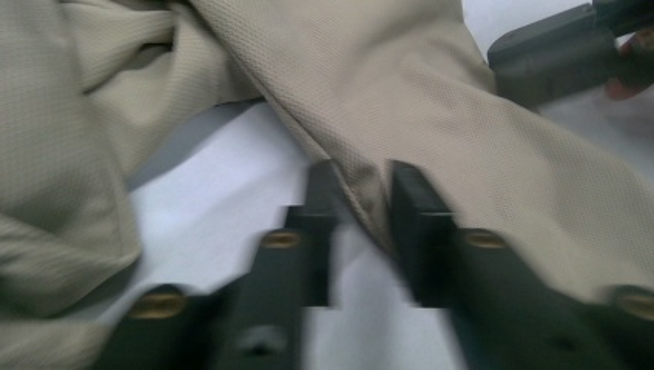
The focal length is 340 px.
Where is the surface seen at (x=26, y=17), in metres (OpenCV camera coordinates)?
(-0.072, -0.040, 0.080)

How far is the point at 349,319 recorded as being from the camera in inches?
3.92

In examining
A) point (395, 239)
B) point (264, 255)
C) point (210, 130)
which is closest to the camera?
point (264, 255)

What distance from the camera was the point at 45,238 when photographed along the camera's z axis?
0.222 ft

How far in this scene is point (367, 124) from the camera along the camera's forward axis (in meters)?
0.11

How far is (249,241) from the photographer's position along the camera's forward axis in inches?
3.97

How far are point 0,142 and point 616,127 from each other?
0.760 feet

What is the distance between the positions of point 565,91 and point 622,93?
0.02m

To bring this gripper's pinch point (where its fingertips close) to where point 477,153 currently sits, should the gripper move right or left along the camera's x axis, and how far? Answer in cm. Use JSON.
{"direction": "right", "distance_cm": 4.5}

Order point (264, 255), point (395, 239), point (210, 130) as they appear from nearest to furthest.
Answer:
point (264, 255), point (395, 239), point (210, 130)

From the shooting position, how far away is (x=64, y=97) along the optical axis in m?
0.08

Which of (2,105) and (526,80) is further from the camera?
(526,80)

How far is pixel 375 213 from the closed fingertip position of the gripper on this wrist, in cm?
1.5

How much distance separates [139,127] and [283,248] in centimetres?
6.0

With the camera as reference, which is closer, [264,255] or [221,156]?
[264,255]

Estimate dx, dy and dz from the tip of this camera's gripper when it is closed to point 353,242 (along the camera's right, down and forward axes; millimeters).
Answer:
(-2, 16, -7)

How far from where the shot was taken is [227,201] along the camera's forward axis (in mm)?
104

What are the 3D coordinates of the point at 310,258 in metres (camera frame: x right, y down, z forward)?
(-0.003, 0.015, 0.069)

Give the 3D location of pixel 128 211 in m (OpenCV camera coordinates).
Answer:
(-0.055, 0.007, 0.092)

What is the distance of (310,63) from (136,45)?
5.1 cm

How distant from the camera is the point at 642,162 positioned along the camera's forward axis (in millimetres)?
159

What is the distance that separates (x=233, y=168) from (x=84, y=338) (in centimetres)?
5.8

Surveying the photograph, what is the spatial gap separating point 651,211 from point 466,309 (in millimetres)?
97

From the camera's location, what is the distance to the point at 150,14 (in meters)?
0.10

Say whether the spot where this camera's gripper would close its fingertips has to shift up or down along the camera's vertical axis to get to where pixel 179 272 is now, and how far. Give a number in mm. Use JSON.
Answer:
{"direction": "down", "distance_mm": 22}

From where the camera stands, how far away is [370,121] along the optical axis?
116 mm

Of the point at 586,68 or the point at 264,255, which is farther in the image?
the point at 586,68
